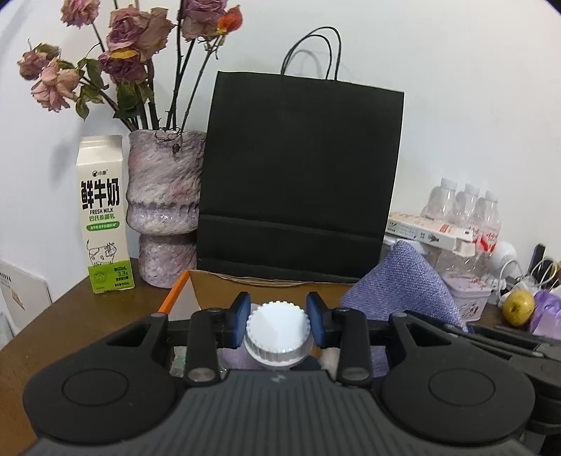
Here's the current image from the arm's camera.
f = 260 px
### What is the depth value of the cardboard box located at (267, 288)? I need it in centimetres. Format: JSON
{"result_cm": 32}

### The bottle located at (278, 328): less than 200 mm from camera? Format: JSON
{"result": true}

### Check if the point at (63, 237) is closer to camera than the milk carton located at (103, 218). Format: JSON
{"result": false}

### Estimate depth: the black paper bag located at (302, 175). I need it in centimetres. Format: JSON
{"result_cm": 33}

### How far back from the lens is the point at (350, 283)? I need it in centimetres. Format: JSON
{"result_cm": 32}

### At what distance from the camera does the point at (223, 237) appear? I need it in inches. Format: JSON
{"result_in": 14}

